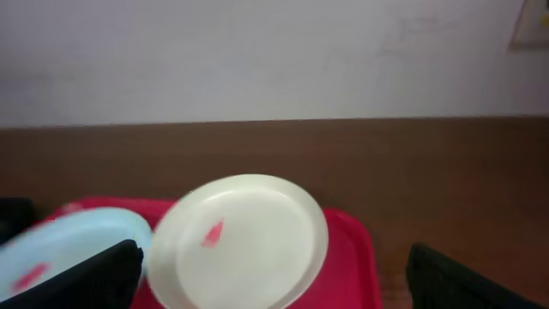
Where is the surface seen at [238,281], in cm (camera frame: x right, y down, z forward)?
(-3.3, 12.4, 26.8)

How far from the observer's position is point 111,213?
1.171 ft

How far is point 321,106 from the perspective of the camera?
0.625 m

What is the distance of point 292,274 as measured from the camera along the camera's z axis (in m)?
0.271

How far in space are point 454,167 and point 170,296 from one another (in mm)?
442

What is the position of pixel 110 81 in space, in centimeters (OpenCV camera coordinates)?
(-38.2, -17.1, 65.2)

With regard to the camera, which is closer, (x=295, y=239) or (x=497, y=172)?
(x=295, y=239)

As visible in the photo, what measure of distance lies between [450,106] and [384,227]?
1.313ft

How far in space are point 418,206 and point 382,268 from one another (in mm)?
122

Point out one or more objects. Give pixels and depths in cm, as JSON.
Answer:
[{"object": "white plate", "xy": [240, 240], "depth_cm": 30.8}]

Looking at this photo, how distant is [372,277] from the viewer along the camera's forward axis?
10.02 inches

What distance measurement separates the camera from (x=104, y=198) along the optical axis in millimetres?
396

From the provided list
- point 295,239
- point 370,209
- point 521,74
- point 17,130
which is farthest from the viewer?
point 17,130

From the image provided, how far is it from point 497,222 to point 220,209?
339mm

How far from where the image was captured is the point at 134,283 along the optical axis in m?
0.092

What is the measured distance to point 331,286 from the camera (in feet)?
0.891

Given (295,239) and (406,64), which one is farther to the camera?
(406,64)

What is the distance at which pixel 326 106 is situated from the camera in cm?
62.5
